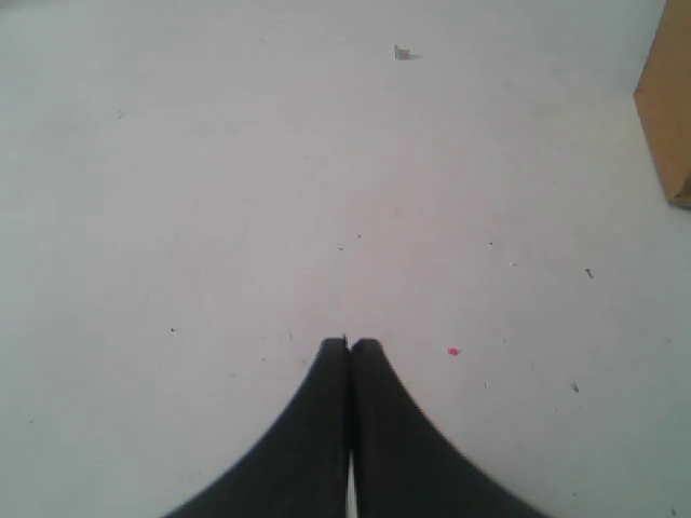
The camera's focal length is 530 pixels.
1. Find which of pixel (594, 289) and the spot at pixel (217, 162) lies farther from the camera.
the spot at pixel (217, 162)
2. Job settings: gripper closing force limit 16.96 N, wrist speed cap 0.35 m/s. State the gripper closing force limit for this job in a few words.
16.96 N
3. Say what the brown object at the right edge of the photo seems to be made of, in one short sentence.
It seems to be made of cardboard or wood.
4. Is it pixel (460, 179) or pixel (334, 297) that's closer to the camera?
pixel (334, 297)
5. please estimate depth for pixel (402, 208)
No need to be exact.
approximately 306 millimetres
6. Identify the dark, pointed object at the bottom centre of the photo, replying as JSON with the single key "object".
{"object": "gripper fingers"}
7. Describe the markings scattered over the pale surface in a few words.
Small dark specks and a pink spot
